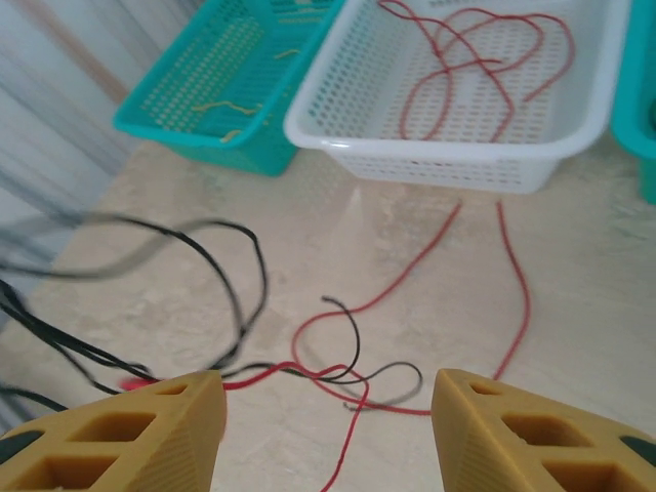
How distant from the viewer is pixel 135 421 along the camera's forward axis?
0.237 ft

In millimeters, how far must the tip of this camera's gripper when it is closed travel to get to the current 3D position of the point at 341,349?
284

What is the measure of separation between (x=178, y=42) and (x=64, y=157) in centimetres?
27.4

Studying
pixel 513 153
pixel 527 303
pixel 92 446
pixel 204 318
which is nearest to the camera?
pixel 92 446

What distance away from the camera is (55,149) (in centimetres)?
64.4

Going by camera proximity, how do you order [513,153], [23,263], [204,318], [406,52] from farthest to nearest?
[23,263] → [406,52] → [204,318] → [513,153]

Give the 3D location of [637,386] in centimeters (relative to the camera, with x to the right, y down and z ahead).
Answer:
(21.4, 9.9, 27.6)

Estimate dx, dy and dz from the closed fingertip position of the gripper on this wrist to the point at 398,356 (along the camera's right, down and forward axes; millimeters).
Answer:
(62, 63, 254)

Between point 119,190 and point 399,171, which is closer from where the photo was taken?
point 399,171

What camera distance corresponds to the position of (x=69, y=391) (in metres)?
0.47

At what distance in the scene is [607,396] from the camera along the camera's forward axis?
279 millimetres

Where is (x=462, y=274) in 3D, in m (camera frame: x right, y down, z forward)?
(0.123, 0.027, 0.362)

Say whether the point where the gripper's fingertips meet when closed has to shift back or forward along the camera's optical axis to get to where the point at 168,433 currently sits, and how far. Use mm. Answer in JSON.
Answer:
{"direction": "back", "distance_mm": 29}

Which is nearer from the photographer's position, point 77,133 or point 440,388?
point 440,388

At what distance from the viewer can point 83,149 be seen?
67.8 centimetres

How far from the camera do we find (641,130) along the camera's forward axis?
0.26m

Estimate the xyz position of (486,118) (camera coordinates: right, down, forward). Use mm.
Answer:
(171, -133, 427)

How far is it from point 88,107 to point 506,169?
670 millimetres

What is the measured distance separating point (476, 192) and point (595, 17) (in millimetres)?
185

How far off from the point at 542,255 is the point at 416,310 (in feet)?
0.38

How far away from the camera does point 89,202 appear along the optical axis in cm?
70.5

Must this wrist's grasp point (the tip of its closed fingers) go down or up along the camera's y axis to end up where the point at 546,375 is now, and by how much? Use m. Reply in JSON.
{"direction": "down", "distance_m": 0.065}

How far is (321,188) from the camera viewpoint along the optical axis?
1.565 feet

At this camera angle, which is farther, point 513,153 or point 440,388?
point 513,153

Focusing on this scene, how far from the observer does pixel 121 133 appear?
0.73m

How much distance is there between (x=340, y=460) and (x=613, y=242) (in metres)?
0.28

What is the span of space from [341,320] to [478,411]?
1.041 feet
